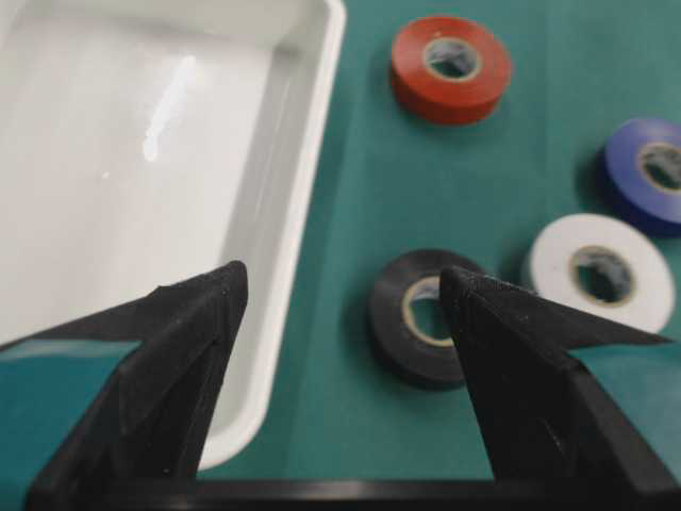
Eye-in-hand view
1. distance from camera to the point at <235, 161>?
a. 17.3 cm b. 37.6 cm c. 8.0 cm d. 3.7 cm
b.
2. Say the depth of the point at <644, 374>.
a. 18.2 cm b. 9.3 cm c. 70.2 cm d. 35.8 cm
b.
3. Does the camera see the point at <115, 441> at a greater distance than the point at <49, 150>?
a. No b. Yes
a.
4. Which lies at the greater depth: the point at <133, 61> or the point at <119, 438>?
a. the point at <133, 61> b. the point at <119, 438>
a.
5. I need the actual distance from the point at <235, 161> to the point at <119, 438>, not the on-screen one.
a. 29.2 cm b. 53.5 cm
a.
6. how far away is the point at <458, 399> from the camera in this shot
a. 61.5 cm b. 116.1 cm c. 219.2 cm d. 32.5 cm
d.
